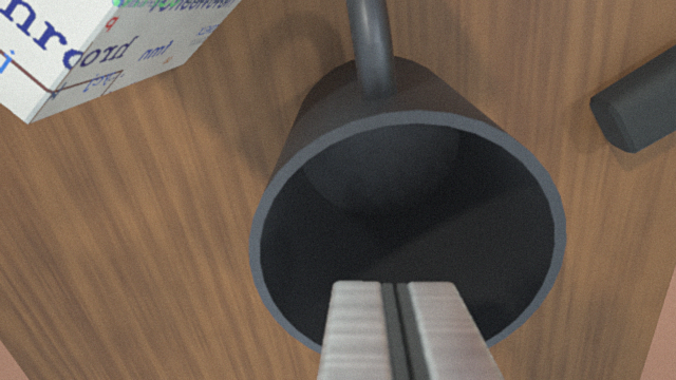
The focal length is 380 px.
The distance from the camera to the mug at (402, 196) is 20.5 cm.
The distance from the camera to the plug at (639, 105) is 16.3 cm.
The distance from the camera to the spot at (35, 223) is 22.1 cm.
